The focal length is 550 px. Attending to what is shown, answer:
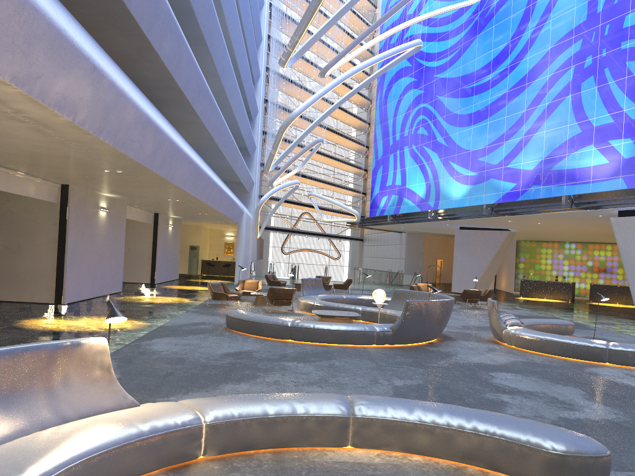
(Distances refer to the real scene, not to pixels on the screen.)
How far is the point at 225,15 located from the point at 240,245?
44.6 ft

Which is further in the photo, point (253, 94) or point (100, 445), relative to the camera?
point (253, 94)

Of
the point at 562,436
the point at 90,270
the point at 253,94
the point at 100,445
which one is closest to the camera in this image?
the point at 100,445

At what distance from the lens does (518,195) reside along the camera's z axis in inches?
1046

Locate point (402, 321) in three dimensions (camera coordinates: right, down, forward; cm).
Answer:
(175, 134, 1129)

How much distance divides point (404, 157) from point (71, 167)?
28.0 meters

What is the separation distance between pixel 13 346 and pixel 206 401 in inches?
64.8

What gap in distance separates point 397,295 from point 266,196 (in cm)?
1878

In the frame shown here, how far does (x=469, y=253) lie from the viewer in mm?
33700

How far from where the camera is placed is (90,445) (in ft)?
12.5

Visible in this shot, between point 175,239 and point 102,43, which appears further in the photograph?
point 175,239

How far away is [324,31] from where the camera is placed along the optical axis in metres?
20.3

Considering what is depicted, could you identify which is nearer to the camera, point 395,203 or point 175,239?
point 175,239

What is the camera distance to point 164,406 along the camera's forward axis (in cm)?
472

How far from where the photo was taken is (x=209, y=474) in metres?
4.38

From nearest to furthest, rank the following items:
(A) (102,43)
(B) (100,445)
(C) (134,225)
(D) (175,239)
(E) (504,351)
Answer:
(B) (100,445) < (E) (504,351) < (A) (102,43) < (C) (134,225) < (D) (175,239)

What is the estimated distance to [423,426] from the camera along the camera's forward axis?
4938 millimetres

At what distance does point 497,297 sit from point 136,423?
29.6 meters

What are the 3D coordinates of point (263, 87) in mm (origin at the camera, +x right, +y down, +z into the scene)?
(-4186, -13051, 42402)

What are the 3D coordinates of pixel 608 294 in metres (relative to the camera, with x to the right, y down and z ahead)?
(17.01, 2.22, 32.11)

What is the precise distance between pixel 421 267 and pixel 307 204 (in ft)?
39.3

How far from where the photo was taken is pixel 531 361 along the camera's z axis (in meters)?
10.6

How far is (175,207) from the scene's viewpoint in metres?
22.4
